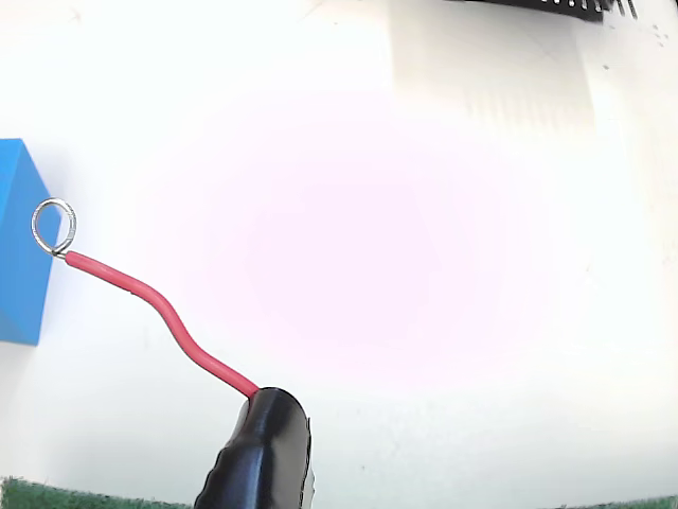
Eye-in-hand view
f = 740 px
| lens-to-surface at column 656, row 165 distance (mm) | 298 |
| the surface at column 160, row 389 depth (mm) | 232 |
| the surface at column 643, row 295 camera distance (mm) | 268 |
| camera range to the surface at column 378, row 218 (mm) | 268 |
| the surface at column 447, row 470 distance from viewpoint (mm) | 231 |
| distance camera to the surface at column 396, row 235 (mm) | 266 |
